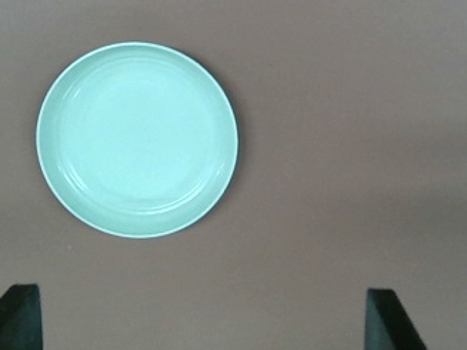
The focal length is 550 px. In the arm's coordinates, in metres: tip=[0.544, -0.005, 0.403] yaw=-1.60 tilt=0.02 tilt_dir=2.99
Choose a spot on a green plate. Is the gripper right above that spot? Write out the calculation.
Green plate: at (137, 140)
Spot straight below the gripper: (230, 108)
Error right in the image ≈ -0.096 m
Error up in the image ≈ -0.035 m
Image right, in the arm's axes = (cos(yaw), sin(yaw)) = (cos(-1.60), sin(-1.60)) = (-0.029, -1.000)
Image up, in the arm's axes = (-sin(yaw), cos(yaw)) = (1.000, -0.029)
Move = error right × image right + error up × image up = -0.096 × (-0.029, -1.000) + (-0.035) × (1.000, -0.029) = (-0.032, 0.097) m
Target = tip + move = (0.544, -0.005) + (-0.032, 0.097) = (0.512, 0.092) m
Distance to move = √((-0.032)² + 0.097²) = 0.102 m
Lined up (within 0.02 m)? 0.102 ≥ 0.02, so no
